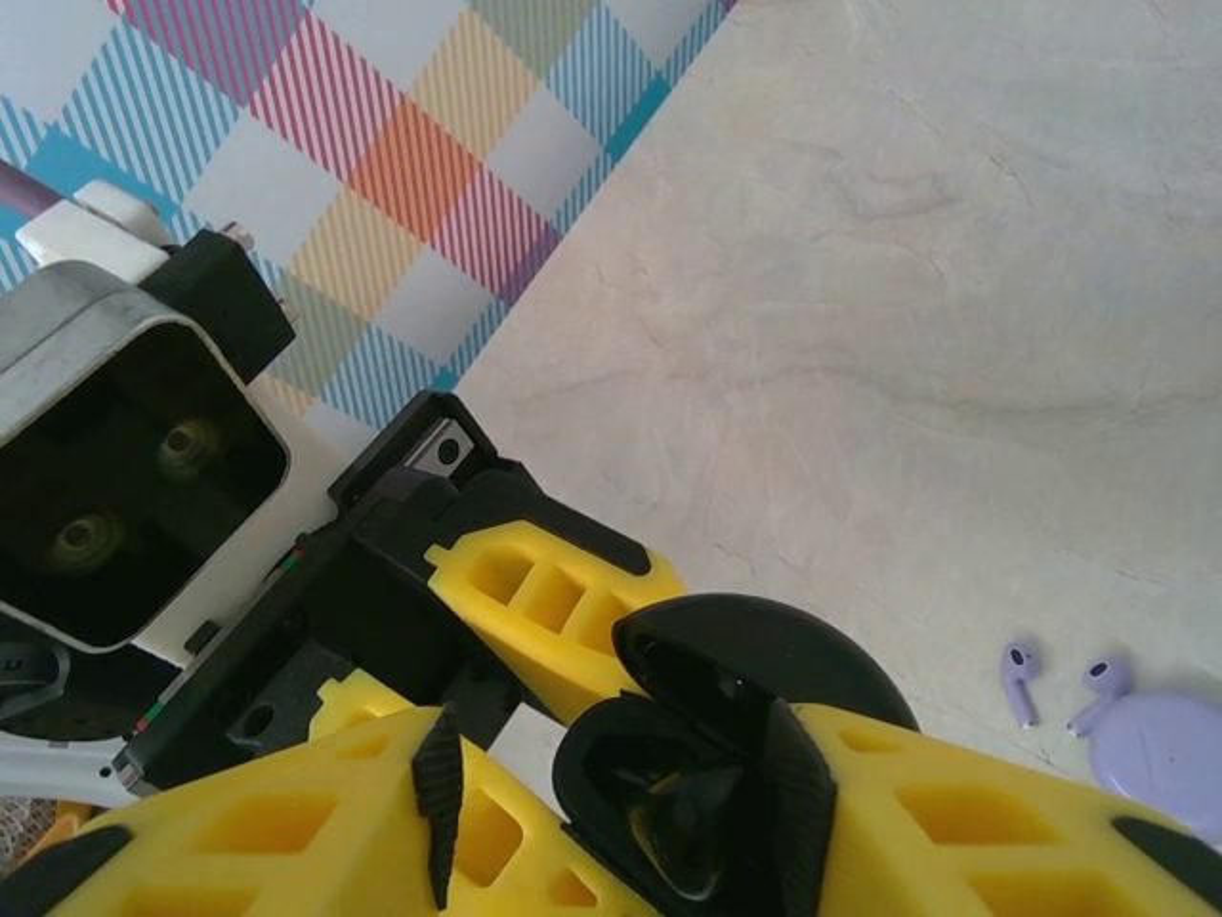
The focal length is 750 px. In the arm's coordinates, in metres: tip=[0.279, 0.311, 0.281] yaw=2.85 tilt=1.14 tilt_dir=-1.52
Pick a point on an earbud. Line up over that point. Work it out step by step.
Earbud: pixel (1020, 663)
Spot straight below the gripper: (675, 761)
Error right in the image: about 0.012 m
Error up in the image: about 0.071 m
Image right, in the arm's axes = (cos(yaw), sin(yaw)) = (cos(2.85), sin(2.85)) = (-0.958, 0.287)
Image up, in the arm's axes = (-sin(yaw), cos(yaw)) = (-0.287, -0.958)
Move = error right * image right + error up * image up = 0.012 * (-0.958, 0.287) + 0.071 * (-0.287, -0.958) = (-0.032, -0.065) m
Goal = tip + move = (0.279, 0.311) + (-0.032, -0.065) = (0.247, 0.246) m
Length of the move = sqrt((-0.032)^2 + (-0.065)^2) = 0.072 m
Lined up before moving (within 0.02 m)? 0.072 >= 0.02, so no
